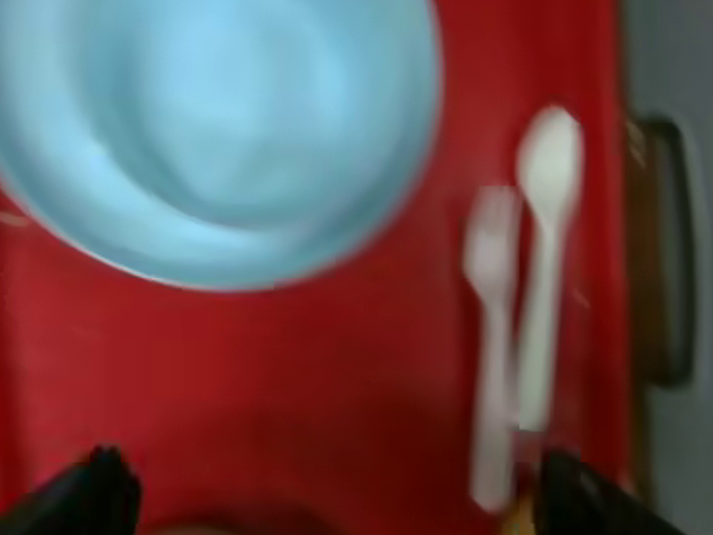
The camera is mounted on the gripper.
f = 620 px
Someone who gets it right says the white cutlery handle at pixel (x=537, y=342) is on which side of the gripper in the camera view, left or right? Right.
If the white cutlery handle is the target, is a leftward correction in the camera view the wrong move? Yes.
